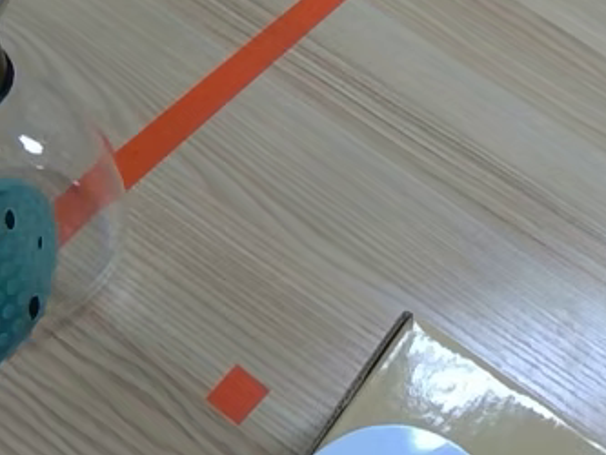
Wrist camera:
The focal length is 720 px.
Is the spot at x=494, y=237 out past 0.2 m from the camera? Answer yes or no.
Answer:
Yes
